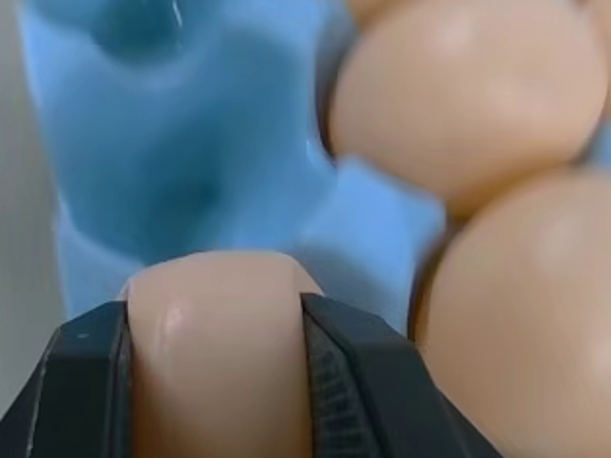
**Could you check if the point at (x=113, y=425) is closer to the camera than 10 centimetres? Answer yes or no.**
yes

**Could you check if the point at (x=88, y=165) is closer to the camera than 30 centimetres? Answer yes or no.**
yes

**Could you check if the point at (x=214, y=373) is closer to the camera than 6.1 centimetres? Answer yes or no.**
no

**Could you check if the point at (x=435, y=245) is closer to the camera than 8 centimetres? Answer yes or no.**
no

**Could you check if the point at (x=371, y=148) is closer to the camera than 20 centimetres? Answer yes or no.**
yes

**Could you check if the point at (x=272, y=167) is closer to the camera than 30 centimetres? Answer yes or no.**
yes

